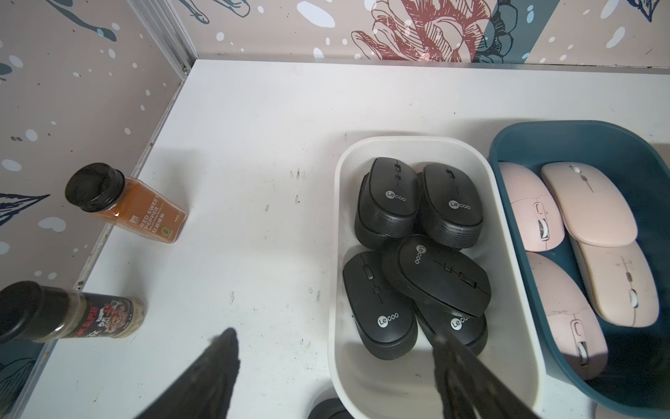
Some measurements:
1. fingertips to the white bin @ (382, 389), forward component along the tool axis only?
6 cm
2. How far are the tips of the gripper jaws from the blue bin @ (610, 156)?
37 cm
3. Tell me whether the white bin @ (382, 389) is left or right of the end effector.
right
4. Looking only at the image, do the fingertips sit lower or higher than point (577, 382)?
higher
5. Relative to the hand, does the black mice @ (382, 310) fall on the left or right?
right
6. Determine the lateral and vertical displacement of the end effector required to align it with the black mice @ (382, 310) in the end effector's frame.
right: 5 cm / down: 10 cm
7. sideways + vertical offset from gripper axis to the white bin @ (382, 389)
right: 5 cm / down: 16 cm
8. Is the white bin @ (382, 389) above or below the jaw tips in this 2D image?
below
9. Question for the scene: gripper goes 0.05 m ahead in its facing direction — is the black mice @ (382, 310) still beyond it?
yep
